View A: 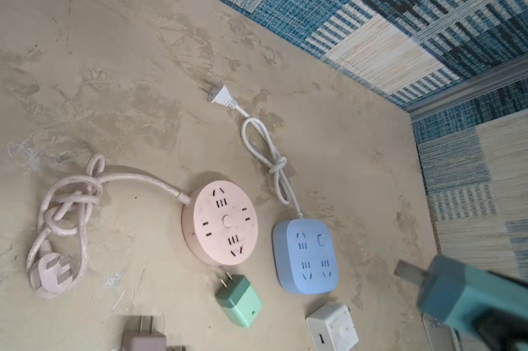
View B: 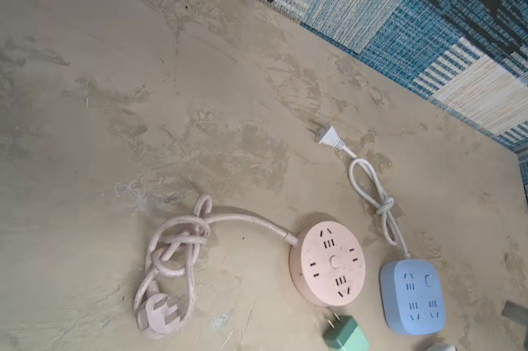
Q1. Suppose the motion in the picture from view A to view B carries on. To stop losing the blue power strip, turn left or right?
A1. Right.

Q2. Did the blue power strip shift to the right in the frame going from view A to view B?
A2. Yes.

